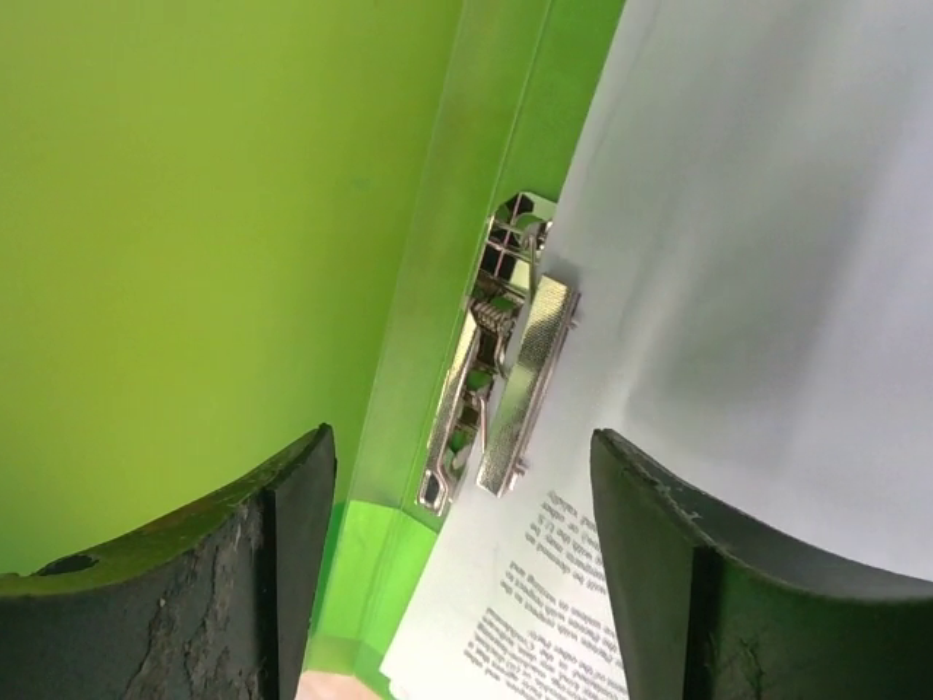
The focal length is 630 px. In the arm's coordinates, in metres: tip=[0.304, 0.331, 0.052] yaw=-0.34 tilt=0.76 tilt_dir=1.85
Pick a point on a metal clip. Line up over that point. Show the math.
Metal clip: pixel (500, 388)
Spot straight below the gripper: (522, 399)
Error right in the picture ~ -0.006 m
Error up in the picture ~ 0.002 m
Picture right, in the arm's axes = (cos(yaw), sin(yaw)) = (cos(-0.34), sin(-0.34)) = (0.943, -0.333)
Picture up, in the arm's axes = (-sin(yaw), cos(yaw)) = (0.333, 0.943)
Move = error right * picture right + error up * picture up = -0.006 * (0.943, -0.333) + 0.002 * (0.333, 0.943) = (-0.005, 0.004) m
Target = tip + move = (0.304, 0.331) + (-0.005, 0.004) = (0.299, 0.335) m
Length of the move = sqrt((-0.005)**2 + 0.004**2) = 0.006 m
Lined up before the move (within 0.02 m)? 0.006 < 0.02, so yes
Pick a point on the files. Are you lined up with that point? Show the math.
Files: pixel (808, 263)
Spot straight below the gripper: (522, 399)
Error right in the picture ~ 0.068 m
Error up in the picture ~ 0.043 m
Picture right, in the arm's axes = (cos(yaw), sin(yaw)) = (cos(-0.34), sin(-0.34)) = (0.943, -0.333)
Picture up, in the arm's axes = (-sin(yaw), cos(yaw)) = (0.333, 0.943)
Move = error right * picture right + error up * picture up = 0.068 * (0.943, -0.333) + 0.043 * (0.333, 0.943) = (0.078, 0.018) m
Target = tip + move = (0.304, 0.331) + (0.078, 0.018) = (0.382, 0.349) m
Length of the move = sqrt(0.078**2 + 0.018**2) = 0.080 m
Lined up (within 0.02 m)? 0.080 >= 0.02, so no
